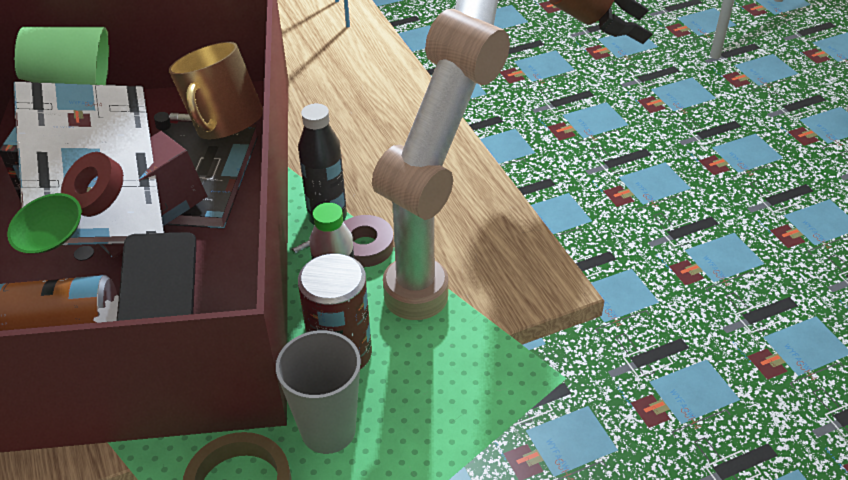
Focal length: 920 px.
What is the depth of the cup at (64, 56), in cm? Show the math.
Real span ~ 12.0 cm
Edge pixels: (15, 56), (108, 56)
Span in the image = 108 - 15 = 93 px
Depth = focal length * real span / span in the image = 920 * 12.0 / 93 = 118.7 cm
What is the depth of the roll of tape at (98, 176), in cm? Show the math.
Real span ~ 5.6 cm
Edge pixels: (76, 199), (114, 161)
Span in the image = sqrt((114 - 76)**2 + (199 - 161)**2) = 54 px
Depth = focal length * real span / span in the image = 920 * 5.6 / 54 = 95.4 cm
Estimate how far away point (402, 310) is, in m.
1.00
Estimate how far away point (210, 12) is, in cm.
124.5
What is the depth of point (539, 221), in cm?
111.7
